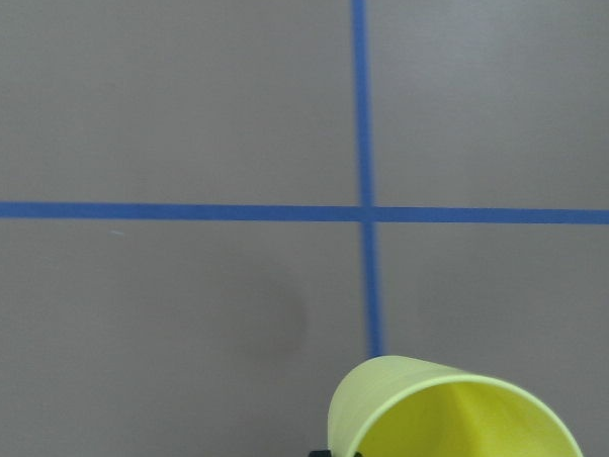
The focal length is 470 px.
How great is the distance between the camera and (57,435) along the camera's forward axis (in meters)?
0.28

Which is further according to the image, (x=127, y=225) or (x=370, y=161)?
(x=370, y=161)

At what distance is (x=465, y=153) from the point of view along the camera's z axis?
13.12 inches

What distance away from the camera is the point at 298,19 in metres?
0.34

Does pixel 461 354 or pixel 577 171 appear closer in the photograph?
pixel 461 354

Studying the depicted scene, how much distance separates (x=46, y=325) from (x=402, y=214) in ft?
0.79

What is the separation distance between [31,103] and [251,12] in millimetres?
161

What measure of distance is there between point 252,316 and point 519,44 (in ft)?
0.91

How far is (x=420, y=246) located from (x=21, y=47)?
30.1cm

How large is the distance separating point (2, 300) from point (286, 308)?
17.6 centimetres

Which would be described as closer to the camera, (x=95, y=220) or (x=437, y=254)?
(x=95, y=220)

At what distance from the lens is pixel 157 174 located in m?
0.31

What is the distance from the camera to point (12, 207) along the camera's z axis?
0.30 metres

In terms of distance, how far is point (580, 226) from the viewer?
33.7 centimetres

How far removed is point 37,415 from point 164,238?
0.424ft

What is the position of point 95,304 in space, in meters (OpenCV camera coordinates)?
(-0.131, 0.048, 0.295)

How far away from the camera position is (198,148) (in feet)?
1.03

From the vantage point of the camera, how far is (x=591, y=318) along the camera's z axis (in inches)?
12.95

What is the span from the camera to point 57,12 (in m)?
0.32

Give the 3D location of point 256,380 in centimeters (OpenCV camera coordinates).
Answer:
(-3.0, 9.6, 29.8)

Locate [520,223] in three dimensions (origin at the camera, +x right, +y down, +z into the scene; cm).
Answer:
(15.2, -0.3, 33.3)
